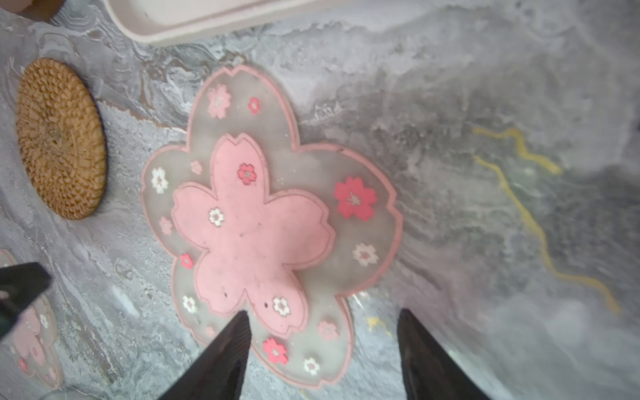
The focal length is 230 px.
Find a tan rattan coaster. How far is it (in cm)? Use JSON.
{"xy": [61, 138], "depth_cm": 16.3}
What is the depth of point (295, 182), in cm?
10.6
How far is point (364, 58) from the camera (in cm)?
8.7
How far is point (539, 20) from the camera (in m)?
0.068
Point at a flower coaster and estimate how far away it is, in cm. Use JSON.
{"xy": [274, 218], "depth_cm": 11.3}
